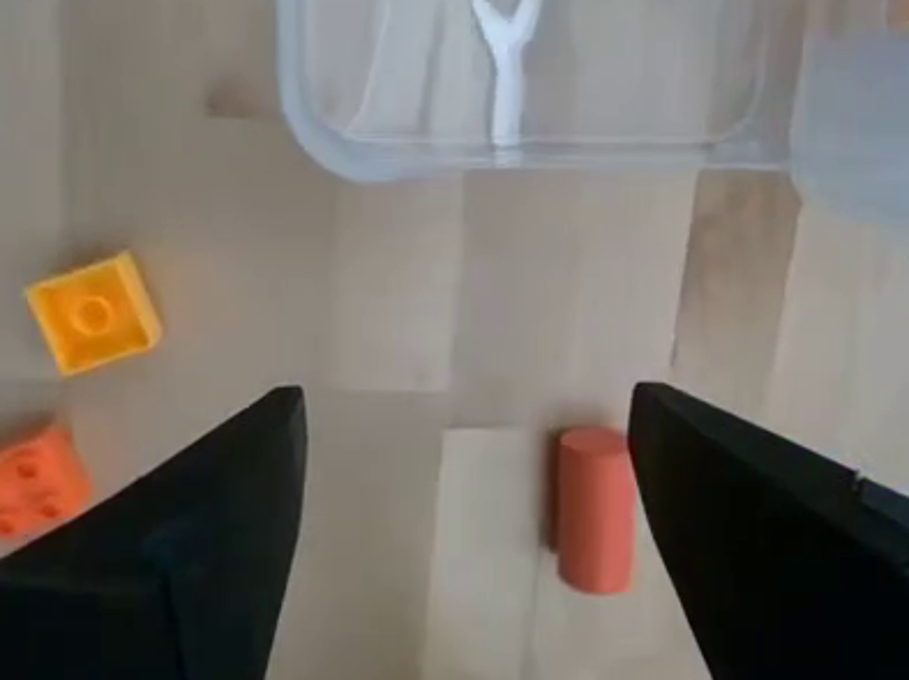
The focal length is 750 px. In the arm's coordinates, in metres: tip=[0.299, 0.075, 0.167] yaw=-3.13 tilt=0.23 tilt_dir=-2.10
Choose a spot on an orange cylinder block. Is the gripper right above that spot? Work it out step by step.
Orange cylinder block: pixel (594, 464)
Going straight down, the gripper lands at: (370, 282)
Gap right in the image ≈ 0.083 m
Gap up in the image ≈ -0.069 m
Image right, in the arm's axes = (cos(yaw), sin(yaw)) = (cos(-3.13), sin(-3.13)) = (-1.000, -0.012)
Image up, in the arm's axes = (-sin(yaw), cos(yaw)) = (0.012, -1.000)
Move = gap right × image right + gap up × image up = 0.083 × (-1.000, -0.012) + (-0.069) × (0.012, -1.000) = (-0.084, 0.068) m
New position = tip + move = (0.299, 0.075) + (-0.084, 0.068) = (0.215, 0.143) m
Distance to move = √((-0.084)² + 0.068²) = 0.108 m
Lined up (within 0.02 m)? 0.108 ≥ 0.02, so no
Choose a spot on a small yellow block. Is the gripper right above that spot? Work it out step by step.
Small yellow block: pixel (91, 303)
Going straight down, the gripper lands at: (370, 282)
Gap right in the image ≈ -0.094 m
Gap up in the image ≈ -0.002 m
Image right, in the arm's axes = (cos(yaw), sin(yaw)) = (cos(-3.13), sin(-3.13)) = (-1.000, -0.012)
Image up, in the arm's axes = (-sin(yaw), cos(yaw)) = (0.012, -1.000)
Move = gap right × image right + gap up × image up = -0.094 × (-1.000, -0.012) + (-0.002) × (0.012, -1.000) = (0.094, 0.003) m
New position = tip + move = (0.299, 0.075) + (0.094, 0.003) = (0.393, 0.078) m
Distance to move = √(0.094² + 0.003²) = 0.094 m
Lined up (within 0.02 m)? 0.094 ≥ 0.02, so no
